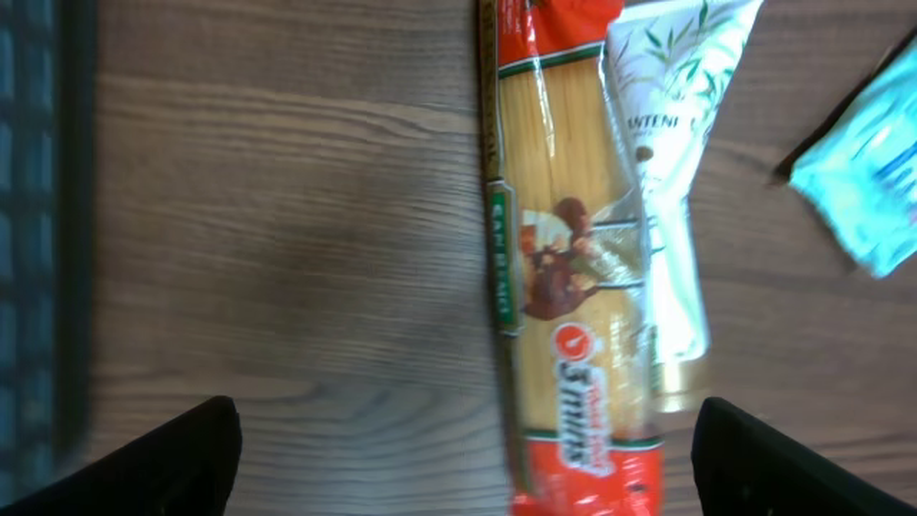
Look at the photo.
<question>How far are the fingers' ends from the tube at [666, 187]?</question>
<answer>It measures 18.1 cm.</answer>
<question>Quick one: lateral offset from the jaws to the spaghetti pack at [565, 287]?</question>
<answer>Something like 5.0 cm right.</answer>
<question>Robot, how far forward along the gripper's axis is the spaghetti pack at [565, 287] from your fingertips?</question>
<answer>Close to 12.1 cm.</answer>
